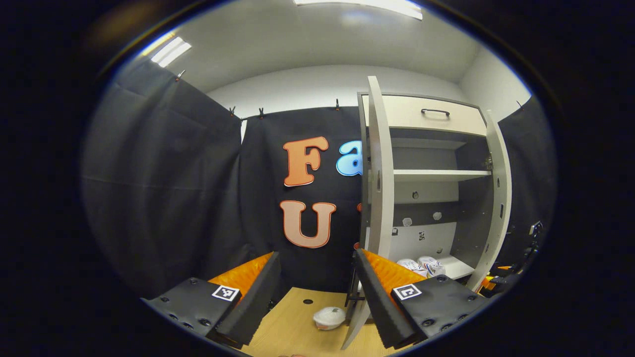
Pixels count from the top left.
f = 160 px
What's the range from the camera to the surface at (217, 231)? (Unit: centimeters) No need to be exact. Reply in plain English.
The z-distance from the camera to the surface at (217, 231) is 68 centimeters.
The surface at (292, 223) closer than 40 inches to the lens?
Yes
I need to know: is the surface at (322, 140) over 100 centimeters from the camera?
No
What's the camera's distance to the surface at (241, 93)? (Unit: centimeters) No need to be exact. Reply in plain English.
The surface at (241, 93) is at a depth of 139 centimeters.
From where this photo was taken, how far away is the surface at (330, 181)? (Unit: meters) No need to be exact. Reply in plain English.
From where the picture was taken, the surface at (330, 181) is about 0.80 meters away.
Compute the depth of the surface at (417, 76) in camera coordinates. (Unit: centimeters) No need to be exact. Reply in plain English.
Relative to the camera, the surface at (417, 76) sits at a depth of 108 centimeters.
